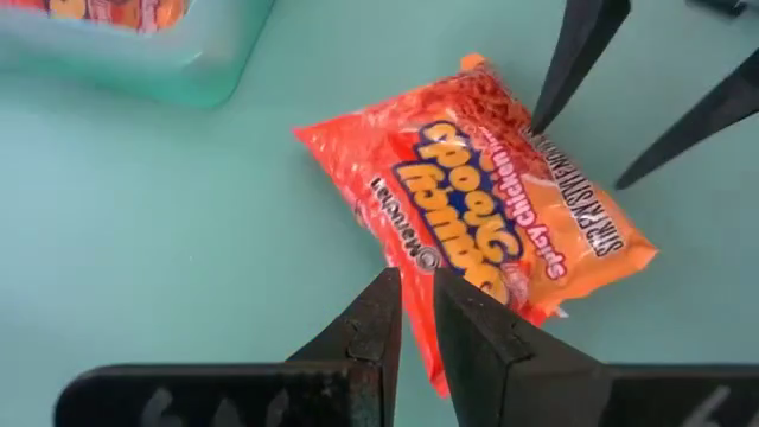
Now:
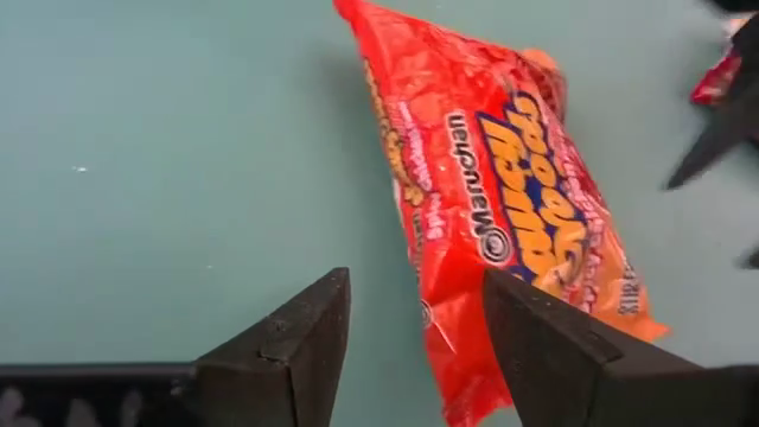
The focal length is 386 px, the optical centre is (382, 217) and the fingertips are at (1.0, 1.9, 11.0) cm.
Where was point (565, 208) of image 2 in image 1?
[486, 204]
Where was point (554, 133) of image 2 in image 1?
[478, 134]
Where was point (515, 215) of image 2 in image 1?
[440, 230]
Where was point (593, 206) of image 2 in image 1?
[523, 187]
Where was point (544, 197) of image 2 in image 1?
[468, 201]
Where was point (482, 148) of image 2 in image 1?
[402, 193]
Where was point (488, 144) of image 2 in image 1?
[406, 186]
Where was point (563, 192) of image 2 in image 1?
[486, 188]
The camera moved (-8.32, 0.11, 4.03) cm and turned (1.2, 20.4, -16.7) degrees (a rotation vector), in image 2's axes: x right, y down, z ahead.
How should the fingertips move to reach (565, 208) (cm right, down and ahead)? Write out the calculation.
Match in image 1: (486, 204)
Lens distortion: small
With the camera's turn undone = (486, 204) rotated by (-1.2, -20.4, 16.7) degrees = (346, 222)
Parallax in x = 346 − 565 = -219 px
Pixels from centre = 346 − 382 = -36 px
Depth = (focal length × move right − pixels from centre × move ahead) / parallax = (386 × (-8.32) − (-36) × 4.03) / (-219) = (-3211.52 − (-145.08)) / (-219) = -3066.44 / (-219) = 14.0 cm
Right of the camera = (x − centre x) × depth / focal length = (565 − 382) × 14.0 / 386 = 6.6 cm
Down from the camera = (y − centre y) × depth / focal length = (208 − 217) × 14.0 / 386 = -0.3 cm
Offset = (right, down, depth) − fingertips = (6.6, -0.3, 14.0) − (1.0, 1.9, 11.0) = (5.6, -2.2, 3.0) cm
Would the fingertips close on that exact spot? no
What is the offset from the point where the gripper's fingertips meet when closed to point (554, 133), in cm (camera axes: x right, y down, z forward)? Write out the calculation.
Match in image 1: (478, 134)
Lens distortion: small
With the camera's turn undone = (478, 134) rotated by (-1.2, -20.4, 16.7) degrees = (358, 155)
Parallax in x = 358 − 554 = -196 px
Pixels from centre = 358 − 382 = -24 px
Depth = (focal length × move right − pixels from centre × move ahead) / parallax = (386 × (-8.32) − (-24) × 4.03) / (-196) = (-3211.52 − (-96.72)) / (-196) = -3114.8 / (-196) = 15.9 cm
Right of the camera = (x − centre x) × depth / focal length = (554 − 382) × 15.9 / 386 = 7.1 cm
Down from the camera = (y − centre y) × depth / focal length = (133 − 217) × 15.9 / 386 = -3.5 cm
Offset = (right, down, depth) − fingertips = (7.1, -3.5, 15.9) − (1.0, 1.9, 11.0) = (6.1, -5.4, 4.9) cm
Would the fingertips close on that exact spot? no
